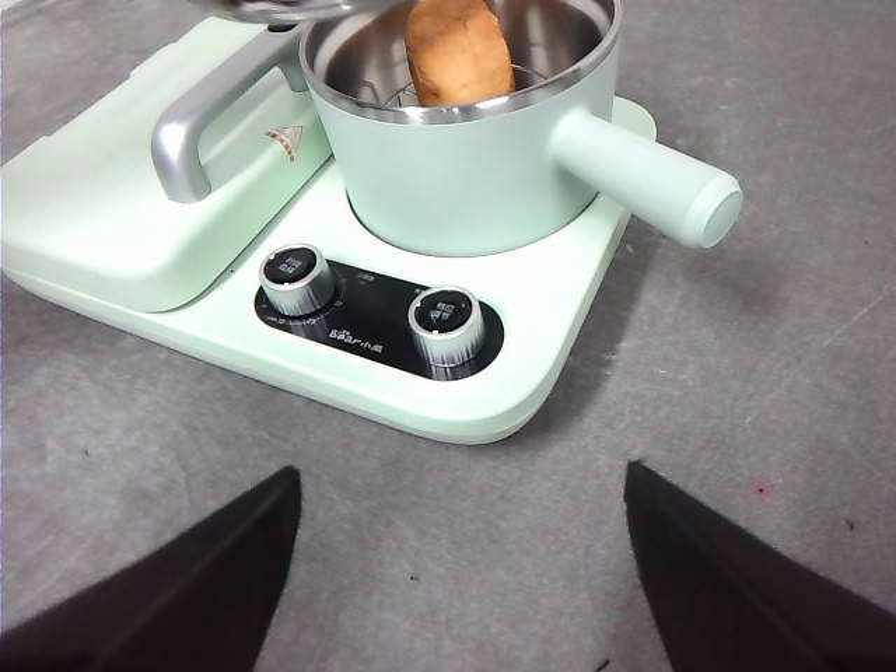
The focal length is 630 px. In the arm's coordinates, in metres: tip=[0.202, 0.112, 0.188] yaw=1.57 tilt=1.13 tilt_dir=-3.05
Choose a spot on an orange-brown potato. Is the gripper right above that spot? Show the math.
Orange-brown potato: pixel (458, 52)
Where the gripper would land: below the picture
Offset right in the picture ~ -0.007 m
Offset up in the picture ~ 0.251 m
Picture right, in the arm's axes = (cos(yaw), sin(yaw)) = (cos(1.57), sin(1.57)) = (0.001, 1.000)
Picture up, in the arm's axes = (-sin(yaw), cos(yaw)) = (-1.000, 0.001)
Move = offset right * picture right + offset up * picture up = -0.007 * (0.001, 1.000) + 0.251 * (-1.000, 0.001) = (-0.251, -0.007) m
Goal = tip + move = (0.202, 0.112) + (-0.251, -0.007) = (-0.049, 0.105) m
Distance to move = sqrt((-0.251)**2 + (-0.007)**2) = 0.251 m
Lined up (within 0.02 m)? 0.251 >= 0.02, so no
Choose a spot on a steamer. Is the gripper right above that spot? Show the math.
Steamer: pixel (469, 156)
Where the gripper would land: below the picture
Offset right in the picture ~ -0.005 m
Offset up in the picture ~ 0.188 m
Picture right, in the arm's axes = (cos(yaw), sin(yaw)) = (cos(1.57), sin(1.57)) = (0.001, 1.000)
Picture up, in the arm's axes = (-sin(yaw), cos(yaw)) = (-1.000, 0.001)
Move = offset right * picture right + offset up * picture up = -0.005 * (0.001, 1.000) + 0.188 * (-1.000, 0.001) = (-0.188, -0.005) m
Goal = tip + move = (0.202, 0.112) + (-0.188, -0.005) = (0.014, 0.107) m
Distance to move = sqrt((-0.188)**2 + (-0.005)**2) = 0.188 m
Lined up (within 0.02 m)? 0.188 >= 0.02, so no
